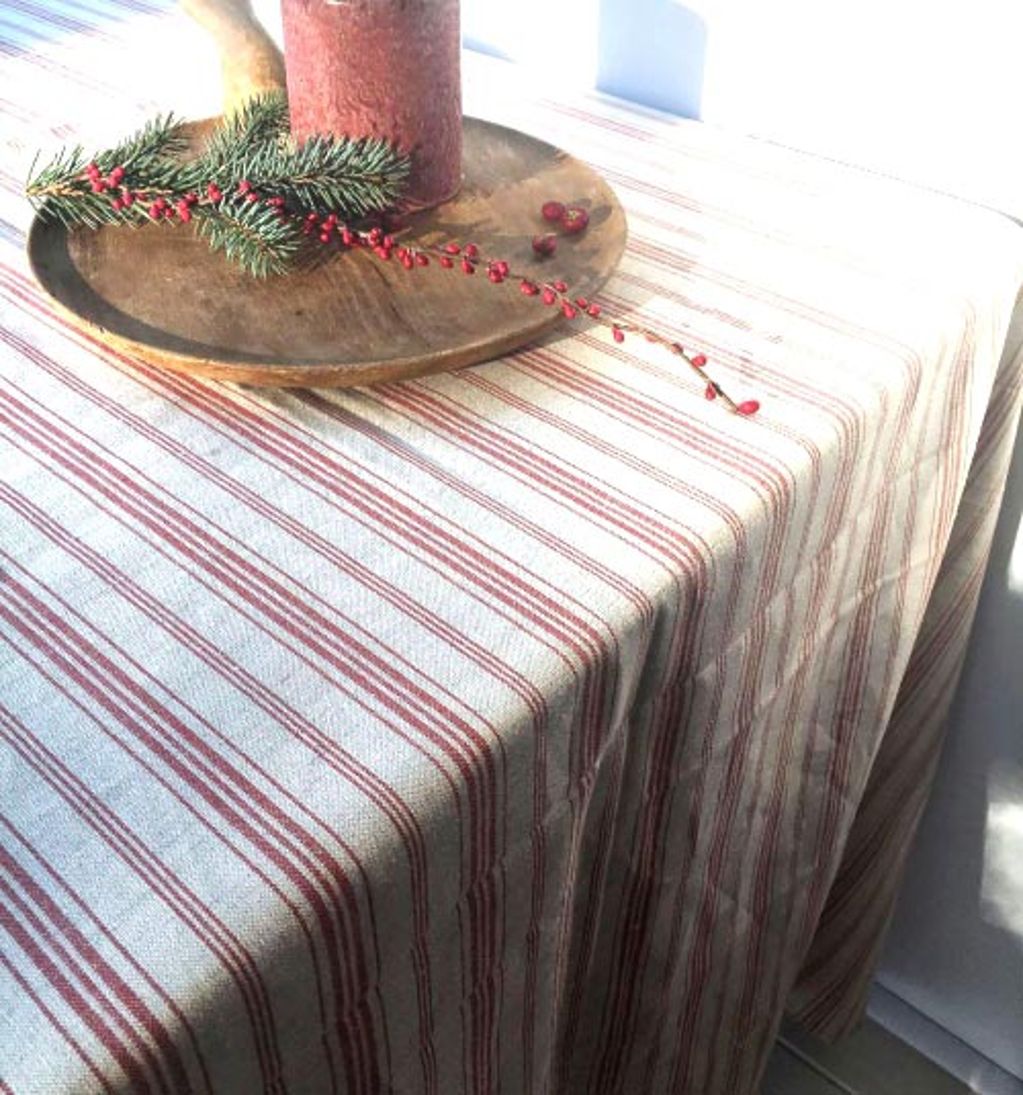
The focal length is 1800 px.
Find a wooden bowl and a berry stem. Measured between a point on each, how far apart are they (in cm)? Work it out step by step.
Wooden bowl: at (344, 287), depth: about 95.9 cm
Berry stem: at (549, 299), depth: about 95.4 cm
Offset in the image plane: about 10.9 cm
Depth offset = 95.9 - 95.4 = 0.5 cm
Total distance = sqrt(offset in the image plane^2 + depth offset^2) = sqrt(10.9^2 + 0.5^2) = 10.9 cm
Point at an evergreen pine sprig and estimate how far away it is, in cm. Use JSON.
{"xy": [224, 183], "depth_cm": 96.2}
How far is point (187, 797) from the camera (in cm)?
73.5
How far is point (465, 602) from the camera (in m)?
0.820
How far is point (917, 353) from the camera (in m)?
0.987
